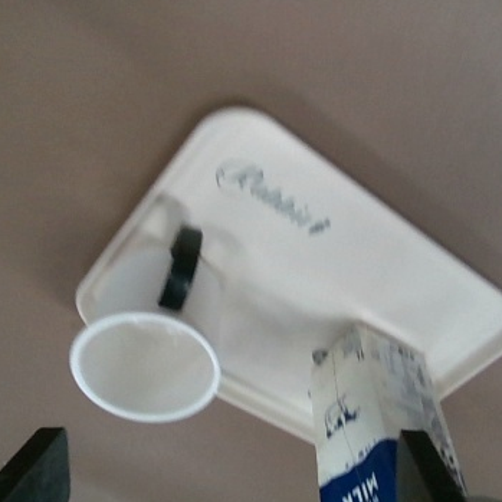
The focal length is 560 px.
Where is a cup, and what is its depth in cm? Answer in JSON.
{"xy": [179, 299], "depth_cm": 34.2}
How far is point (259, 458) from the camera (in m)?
0.543
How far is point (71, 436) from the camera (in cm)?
52.0
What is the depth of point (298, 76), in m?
0.341
